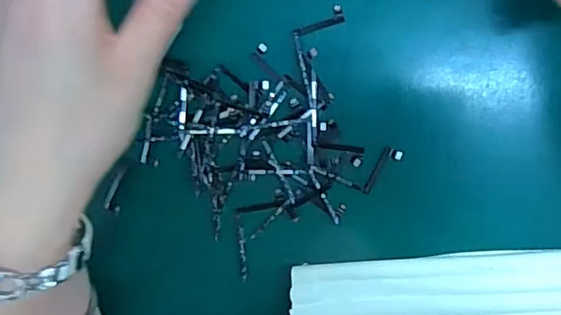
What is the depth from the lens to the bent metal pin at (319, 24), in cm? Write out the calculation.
Edge pixels: (292, 31), (344, 13)
Real span parallel to the image plane ≈ 3.0 cm
Span in the image = √((344 − 292)² + (31 − 13)²) = 55 px
Focal length ≈ 540 px
Depth = focal length × real span / span in the image = 540 × 3.0 / 55 = 29.5 cm
